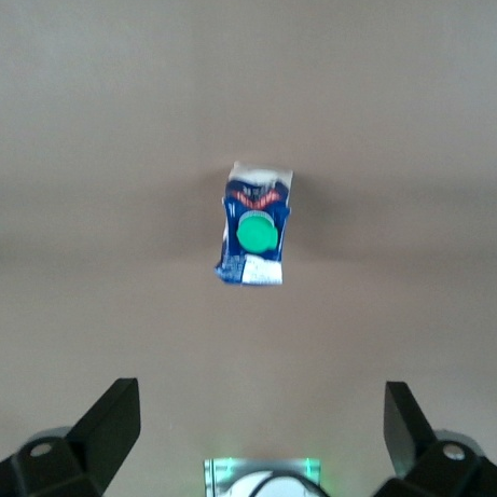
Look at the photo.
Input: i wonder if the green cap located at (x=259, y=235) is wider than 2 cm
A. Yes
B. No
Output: A
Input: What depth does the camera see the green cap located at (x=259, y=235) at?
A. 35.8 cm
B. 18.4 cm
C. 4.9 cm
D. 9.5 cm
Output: A
